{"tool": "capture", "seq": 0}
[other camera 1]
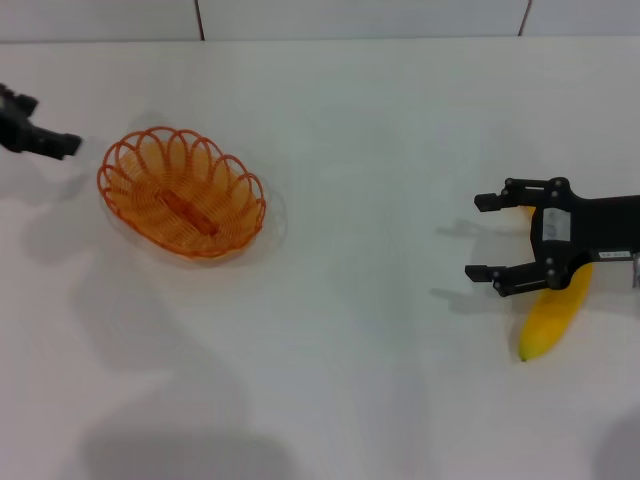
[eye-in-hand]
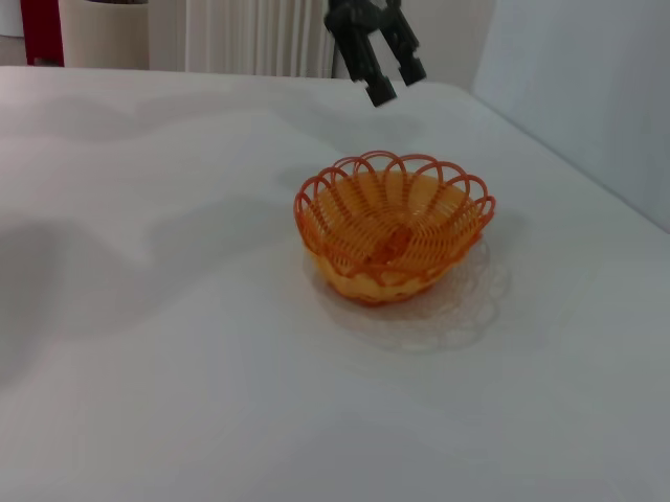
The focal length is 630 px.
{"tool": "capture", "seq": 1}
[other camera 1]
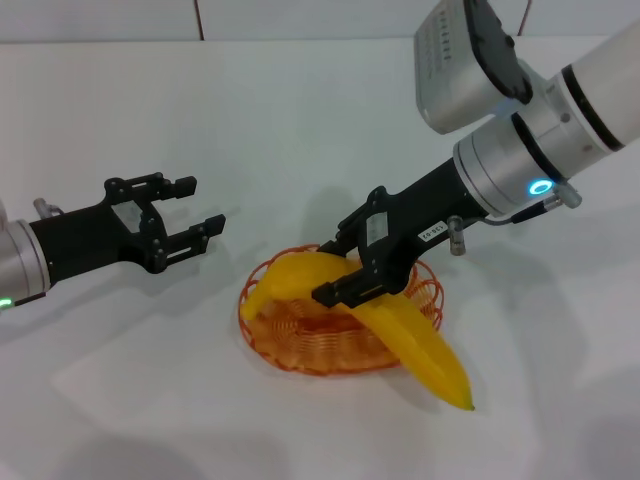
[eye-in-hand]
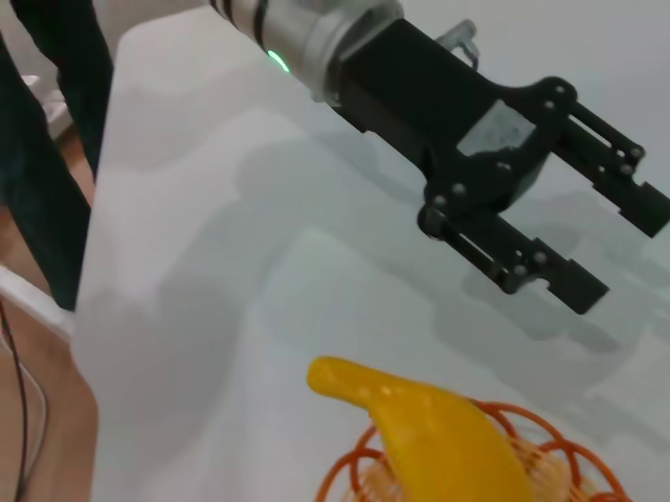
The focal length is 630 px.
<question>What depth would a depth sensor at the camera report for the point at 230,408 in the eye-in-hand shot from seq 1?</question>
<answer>Approx. 33.3 cm.</answer>
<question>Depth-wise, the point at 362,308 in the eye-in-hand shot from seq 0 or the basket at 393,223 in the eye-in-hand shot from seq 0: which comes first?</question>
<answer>The point at 362,308 in the eye-in-hand shot from seq 0.</answer>
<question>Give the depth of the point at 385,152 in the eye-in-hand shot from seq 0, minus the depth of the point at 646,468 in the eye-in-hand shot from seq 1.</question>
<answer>35.5 cm.</answer>
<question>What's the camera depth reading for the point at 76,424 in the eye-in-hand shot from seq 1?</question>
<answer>Approx. 132.8 cm.</answer>
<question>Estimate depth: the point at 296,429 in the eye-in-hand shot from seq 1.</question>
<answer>Approx. 31.8 cm.</answer>
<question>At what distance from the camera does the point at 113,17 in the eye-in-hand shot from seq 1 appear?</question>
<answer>Approx. 217.3 cm.</answer>
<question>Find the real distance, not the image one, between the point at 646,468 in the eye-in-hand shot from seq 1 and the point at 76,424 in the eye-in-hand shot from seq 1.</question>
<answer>Approx. 128.4 cm.</answer>
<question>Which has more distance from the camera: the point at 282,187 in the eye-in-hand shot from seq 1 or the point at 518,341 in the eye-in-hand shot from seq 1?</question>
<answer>The point at 282,187 in the eye-in-hand shot from seq 1.</answer>
